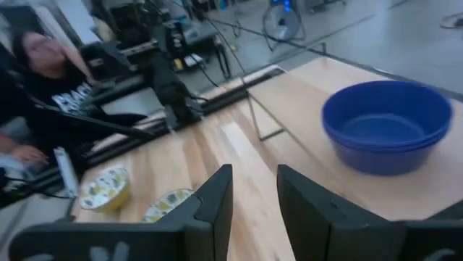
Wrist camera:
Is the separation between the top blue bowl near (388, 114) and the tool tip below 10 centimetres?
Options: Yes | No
No

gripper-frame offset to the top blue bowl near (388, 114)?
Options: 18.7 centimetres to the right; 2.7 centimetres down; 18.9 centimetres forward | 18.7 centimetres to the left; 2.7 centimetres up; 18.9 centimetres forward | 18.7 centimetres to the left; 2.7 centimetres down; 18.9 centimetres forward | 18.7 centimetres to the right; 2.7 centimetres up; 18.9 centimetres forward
18.7 centimetres to the right; 2.7 centimetres down; 18.9 centimetres forward

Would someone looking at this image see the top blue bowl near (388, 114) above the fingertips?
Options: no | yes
yes

